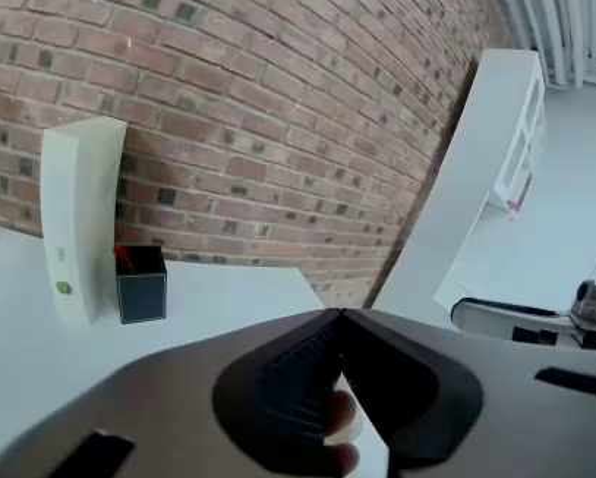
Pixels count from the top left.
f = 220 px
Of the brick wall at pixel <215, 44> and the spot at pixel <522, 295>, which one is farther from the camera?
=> spot at pixel <522, 295>
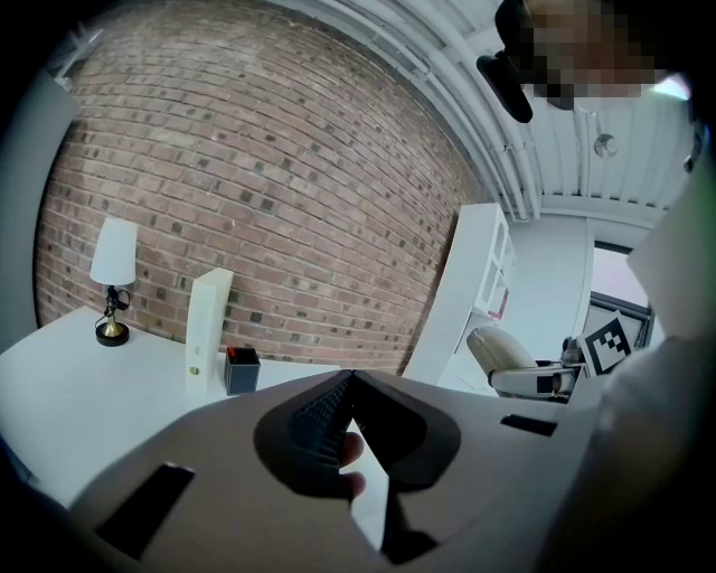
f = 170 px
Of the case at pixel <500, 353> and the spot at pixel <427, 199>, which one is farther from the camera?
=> spot at pixel <427, 199>
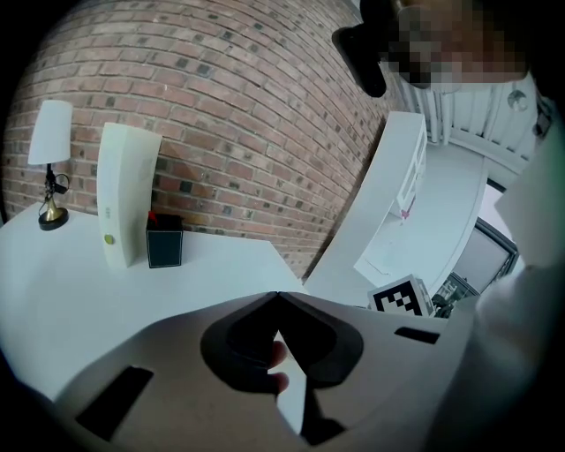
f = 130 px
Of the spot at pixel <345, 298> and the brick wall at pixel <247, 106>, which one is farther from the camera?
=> spot at pixel <345, 298>
